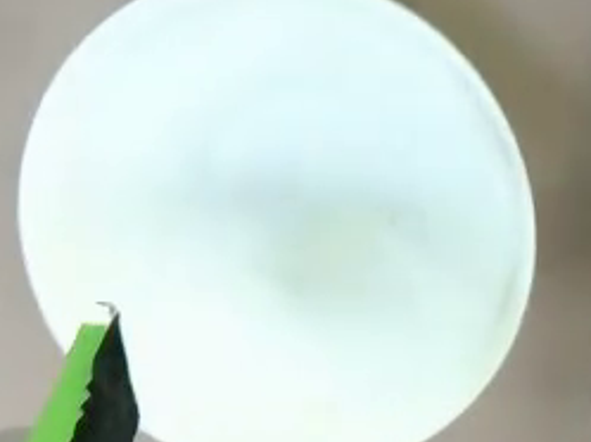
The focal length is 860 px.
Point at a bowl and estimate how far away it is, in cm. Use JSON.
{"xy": [276, 217], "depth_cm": 18.4}
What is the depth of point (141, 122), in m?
0.181
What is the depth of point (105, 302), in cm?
19.0
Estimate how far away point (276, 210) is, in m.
0.183
